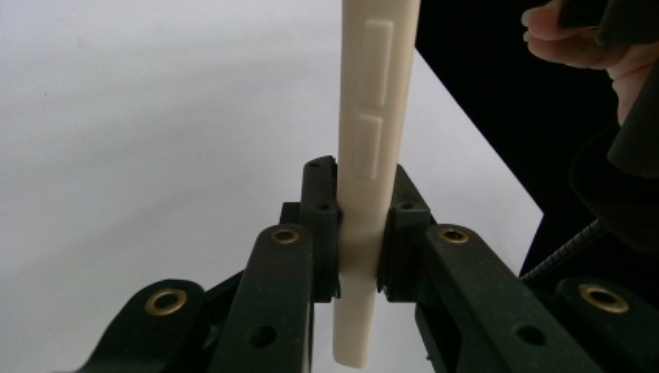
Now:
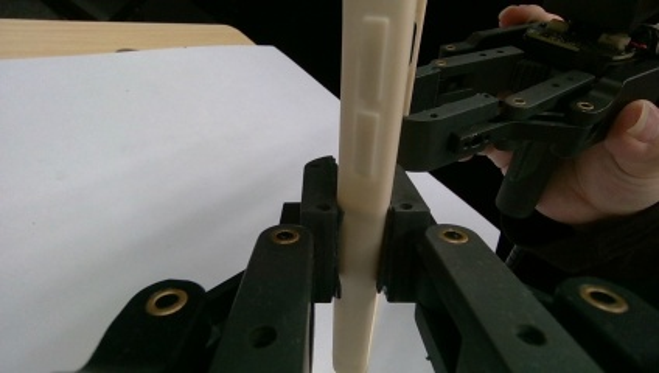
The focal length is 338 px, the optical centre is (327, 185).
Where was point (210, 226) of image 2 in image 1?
[249, 140]
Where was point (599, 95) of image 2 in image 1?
out of view
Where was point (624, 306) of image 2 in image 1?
on the gripper
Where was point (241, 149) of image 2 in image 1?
[291, 59]
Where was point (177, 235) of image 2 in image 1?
[211, 143]
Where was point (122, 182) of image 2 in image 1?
[153, 67]
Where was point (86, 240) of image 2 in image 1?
[106, 126]
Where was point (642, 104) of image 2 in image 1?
out of view
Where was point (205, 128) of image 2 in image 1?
[254, 24]
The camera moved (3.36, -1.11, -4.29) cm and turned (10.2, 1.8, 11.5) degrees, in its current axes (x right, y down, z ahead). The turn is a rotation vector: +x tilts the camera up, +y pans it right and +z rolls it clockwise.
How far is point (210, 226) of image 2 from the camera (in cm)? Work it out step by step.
Match in image 1: (249, 140)
Lens distortion: small
Corrected for the turn = (249, 140) rotated by (-10.2, -1.8, -11.5) degrees = (237, 218)
Parallax in x = 237 − 210 = 27 px
Pixels from centre = 237 − 327 = -90 px
Depth = (focal length × move right − pixels from centre × move ahead) / parallax = (338 × 3.36 − (-90) × (-4.29)) / 27 = (1135.68 − 386.1) / 27 = 749.58 / 27 = 27.8 cm
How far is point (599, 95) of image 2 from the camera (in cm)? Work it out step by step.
Match in image 1: out of view, so can't triangulate
Depth by eye ≈ 13.9 cm
